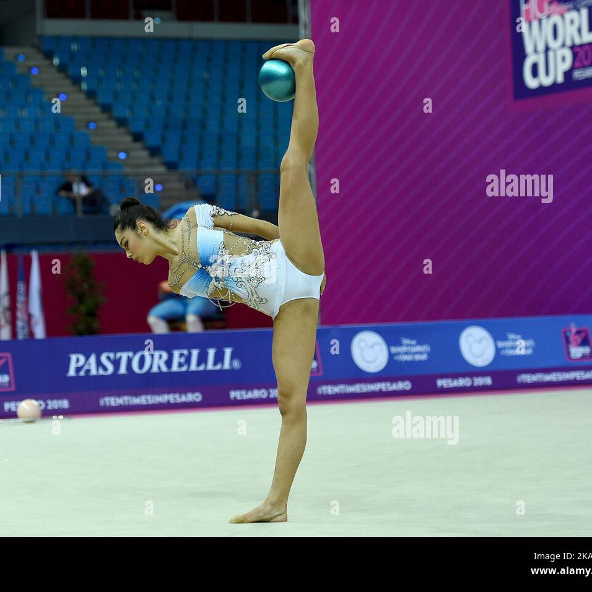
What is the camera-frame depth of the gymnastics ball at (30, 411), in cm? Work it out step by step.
Edges: (16, 410), (41, 410)
Actual size across the view ≈ 25.5 cm
Apparent size = 41 − 16 = 25 px
Focal length ≈ 1110 px
Depth = focal length × actual size / apparent size = 1110 × 25.5 / 25 = 1132.2 cm
